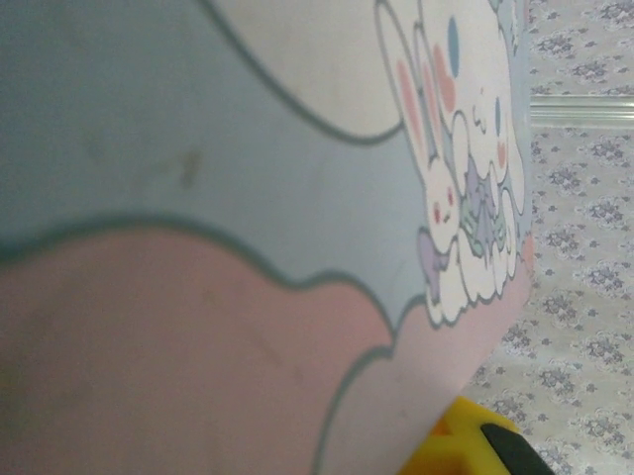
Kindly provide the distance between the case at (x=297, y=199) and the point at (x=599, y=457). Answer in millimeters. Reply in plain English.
Roughly 724 millimetres.
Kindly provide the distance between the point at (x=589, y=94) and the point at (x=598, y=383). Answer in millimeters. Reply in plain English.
Roughly 487 millimetres.
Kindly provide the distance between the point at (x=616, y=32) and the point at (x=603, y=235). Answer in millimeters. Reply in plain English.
Roughly 308 millimetres.
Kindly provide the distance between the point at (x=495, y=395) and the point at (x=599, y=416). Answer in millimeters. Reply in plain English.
Roughly 144 millimetres.
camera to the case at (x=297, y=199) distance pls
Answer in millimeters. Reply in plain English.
It's roughly 57 millimetres from the lens.
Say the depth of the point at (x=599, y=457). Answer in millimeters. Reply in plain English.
559 millimetres or so.
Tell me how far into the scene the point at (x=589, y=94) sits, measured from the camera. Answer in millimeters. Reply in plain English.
678 millimetres.
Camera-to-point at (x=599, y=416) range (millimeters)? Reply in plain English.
That's 574 millimetres.
